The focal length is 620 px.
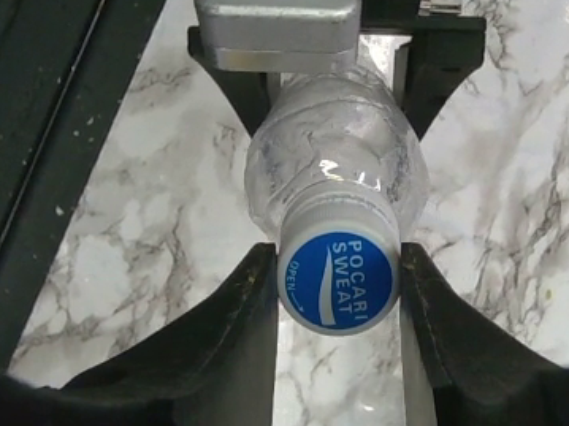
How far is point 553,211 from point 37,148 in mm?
359

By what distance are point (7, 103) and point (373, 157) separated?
1.026 ft

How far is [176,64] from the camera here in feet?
1.354

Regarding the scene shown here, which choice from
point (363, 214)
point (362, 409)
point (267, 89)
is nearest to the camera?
point (363, 214)

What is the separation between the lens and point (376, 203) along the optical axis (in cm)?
14.9

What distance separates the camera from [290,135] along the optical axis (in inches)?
7.40

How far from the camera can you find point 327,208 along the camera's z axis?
0.143m

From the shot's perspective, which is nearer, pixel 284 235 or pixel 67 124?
pixel 284 235

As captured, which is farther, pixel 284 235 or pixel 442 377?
pixel 284 235

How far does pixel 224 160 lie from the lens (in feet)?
1.387

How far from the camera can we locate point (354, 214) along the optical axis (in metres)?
0.139

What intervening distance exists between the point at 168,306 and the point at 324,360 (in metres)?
0.113

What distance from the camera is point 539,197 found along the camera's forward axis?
0.437m

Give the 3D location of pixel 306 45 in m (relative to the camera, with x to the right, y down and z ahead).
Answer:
(0.006, -0.043, 0.158)

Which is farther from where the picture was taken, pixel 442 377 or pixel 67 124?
pixel 67 124

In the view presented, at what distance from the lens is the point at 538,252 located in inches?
17.45

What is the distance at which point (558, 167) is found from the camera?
0.435 metres

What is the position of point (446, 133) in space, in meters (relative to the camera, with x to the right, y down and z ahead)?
(0.114, -0.056, 0.427)

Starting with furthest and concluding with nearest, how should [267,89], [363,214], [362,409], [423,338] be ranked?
[362,409] > [267,89] > [363,214] > [423,338]

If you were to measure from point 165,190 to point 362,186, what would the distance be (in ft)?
0.926

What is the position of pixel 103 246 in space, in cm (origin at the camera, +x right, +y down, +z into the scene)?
(-11.7, 2.1, 42.7)

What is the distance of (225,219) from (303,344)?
10.3cm

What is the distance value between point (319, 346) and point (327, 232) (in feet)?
1.055
